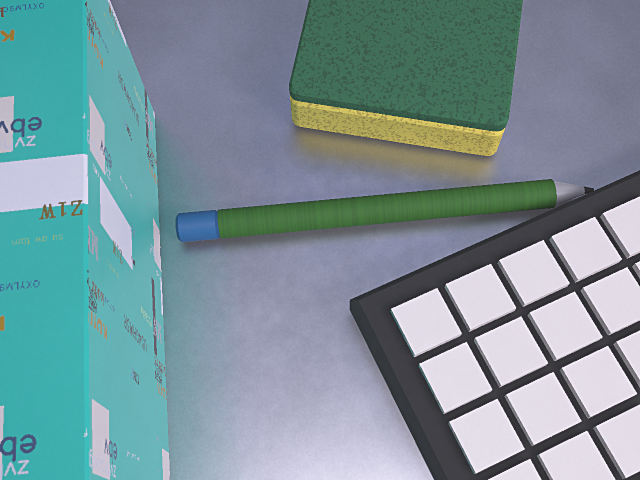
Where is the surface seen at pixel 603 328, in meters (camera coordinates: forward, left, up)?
(0.251, -0.087, -0.027)

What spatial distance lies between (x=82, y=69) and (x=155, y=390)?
3.80 inches

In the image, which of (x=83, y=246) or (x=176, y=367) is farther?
(x=176, y=367)

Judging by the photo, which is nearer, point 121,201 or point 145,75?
point 121,201

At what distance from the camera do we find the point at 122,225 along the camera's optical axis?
222 mm

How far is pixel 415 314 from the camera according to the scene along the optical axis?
0.823ft

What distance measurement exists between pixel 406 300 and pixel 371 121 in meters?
0.07

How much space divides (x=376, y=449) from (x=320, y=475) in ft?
0.06

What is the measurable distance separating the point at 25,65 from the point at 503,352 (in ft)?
0.51

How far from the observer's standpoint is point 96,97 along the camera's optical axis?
20.8 cm

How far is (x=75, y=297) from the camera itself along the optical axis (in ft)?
0.58

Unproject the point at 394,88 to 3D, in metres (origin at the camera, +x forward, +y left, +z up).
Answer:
(0.273, -0.025, 0.051)

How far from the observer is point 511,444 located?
0.773 ft

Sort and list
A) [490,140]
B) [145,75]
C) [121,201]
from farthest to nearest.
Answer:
1. [145,75]
2. [490,140]
3. [121,201]

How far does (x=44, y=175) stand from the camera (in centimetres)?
18.9

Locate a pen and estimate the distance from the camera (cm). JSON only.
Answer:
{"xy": [374, 209], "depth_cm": 27.2}

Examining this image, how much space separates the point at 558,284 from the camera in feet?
0.83

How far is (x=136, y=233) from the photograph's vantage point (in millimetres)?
240
